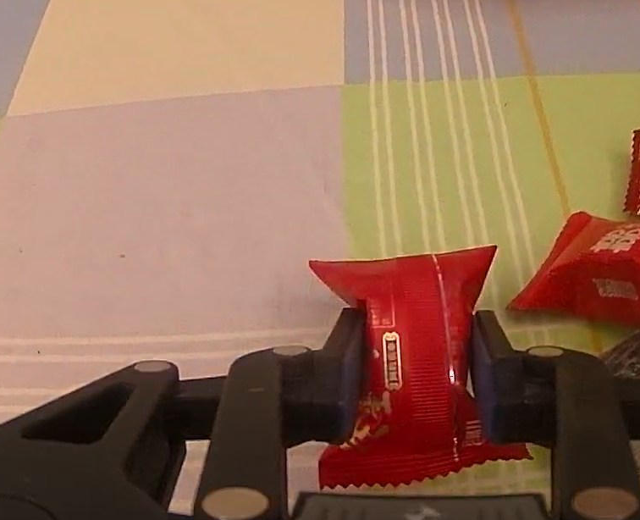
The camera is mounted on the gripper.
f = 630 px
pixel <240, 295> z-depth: 204 mm
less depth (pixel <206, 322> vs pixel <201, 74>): pixel <206, 322>
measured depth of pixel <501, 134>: 226 mm
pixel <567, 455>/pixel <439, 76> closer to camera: pixel <567, 455>
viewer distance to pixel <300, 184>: 221 mm
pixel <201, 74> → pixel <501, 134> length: 122 mm
